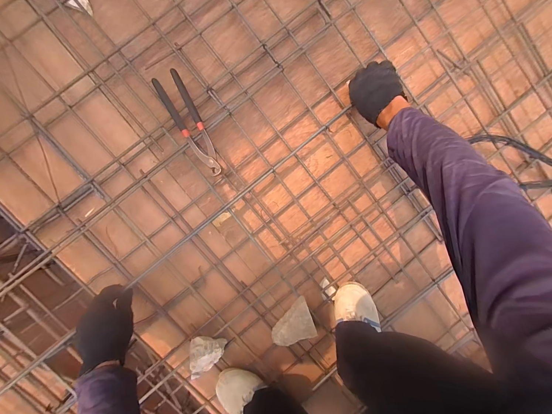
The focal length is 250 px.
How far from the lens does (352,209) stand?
586 millimetres

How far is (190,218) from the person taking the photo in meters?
0.56

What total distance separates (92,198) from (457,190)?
0.65m

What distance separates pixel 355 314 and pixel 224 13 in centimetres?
71.7

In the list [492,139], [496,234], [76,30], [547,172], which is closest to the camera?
[496,234]

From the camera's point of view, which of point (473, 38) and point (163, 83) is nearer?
point (163, 83)

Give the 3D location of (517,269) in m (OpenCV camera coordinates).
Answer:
(0.200, 0.052, 0.204)

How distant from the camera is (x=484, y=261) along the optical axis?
0.22m

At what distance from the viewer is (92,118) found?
1.658ft

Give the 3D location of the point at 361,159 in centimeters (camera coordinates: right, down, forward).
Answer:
(20.5, -11.3, 59.2)

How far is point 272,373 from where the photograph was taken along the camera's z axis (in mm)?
603

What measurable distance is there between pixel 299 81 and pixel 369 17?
227 mm

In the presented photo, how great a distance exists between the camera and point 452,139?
12.41 inches

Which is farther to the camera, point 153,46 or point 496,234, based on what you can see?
point 153,46

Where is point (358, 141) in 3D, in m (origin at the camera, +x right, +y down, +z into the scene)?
(0.195, -0.155, 0.580)

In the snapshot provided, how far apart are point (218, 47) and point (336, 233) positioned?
49.5 centimetres

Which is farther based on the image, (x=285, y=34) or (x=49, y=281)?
(x=49, y=281)

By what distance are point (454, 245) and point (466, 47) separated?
616mm

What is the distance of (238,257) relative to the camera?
0.58 m

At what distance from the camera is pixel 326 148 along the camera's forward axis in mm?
575

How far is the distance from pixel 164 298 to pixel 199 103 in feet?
1.45

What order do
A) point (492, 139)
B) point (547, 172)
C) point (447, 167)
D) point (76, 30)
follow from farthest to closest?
point (547, 172)
point (492, 139)
point (76, 30)
point (447, 167)

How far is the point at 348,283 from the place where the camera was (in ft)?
1.86
